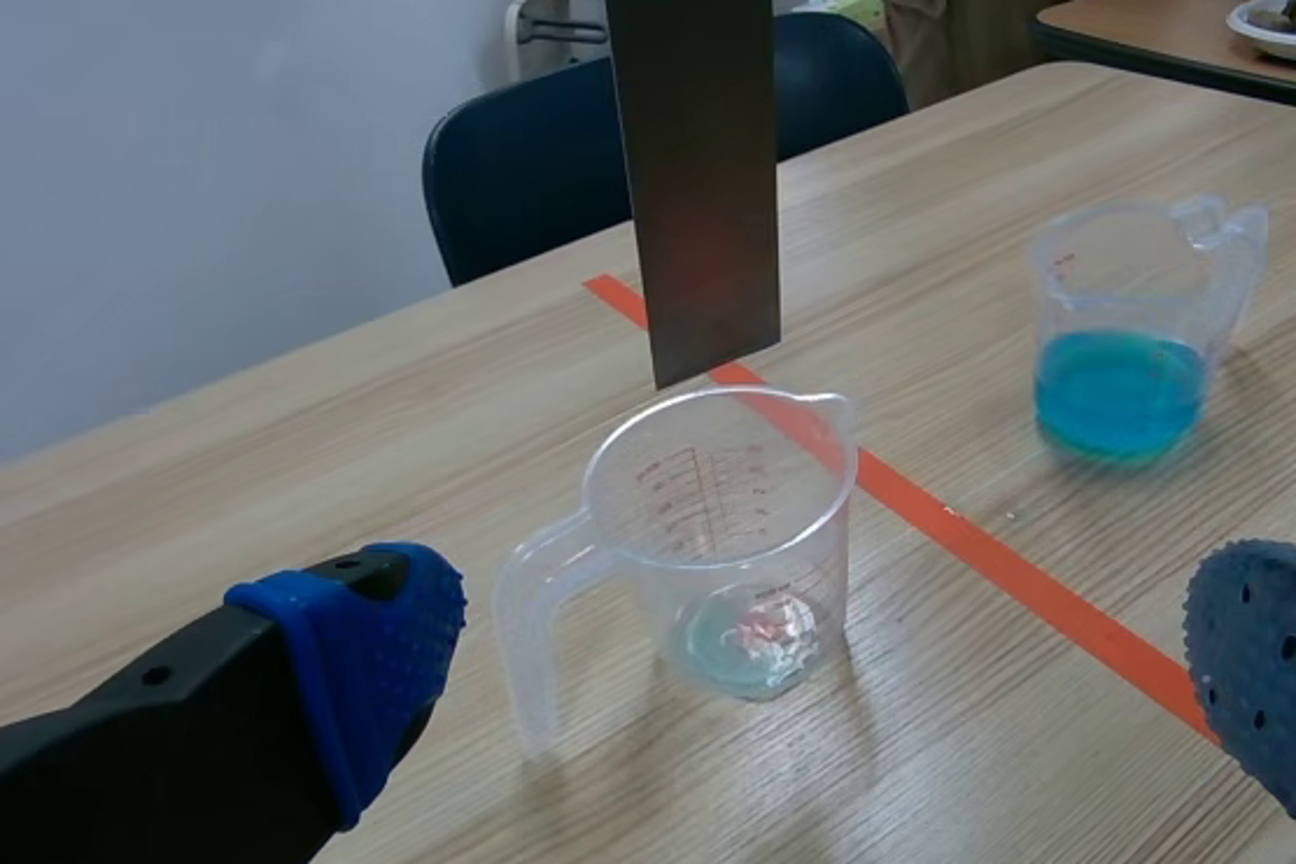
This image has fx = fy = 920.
Query: The blue-liquid cup less wide than 13cm? Return a boolean.
Result: True
Query: Which of these is closer to the viewer: the blue-liquid cup or the strip at pixel x=1136, y=660?
Result: The strip.
Query: What length does the blue-liquid cup have?
Result: Around 11.6cm.
Query: Measure the blue-liquid cup at pixel x=1178, y=275 to the strip at pixel x=1136, y=660, straight line.
Result: Around 20.3cm.
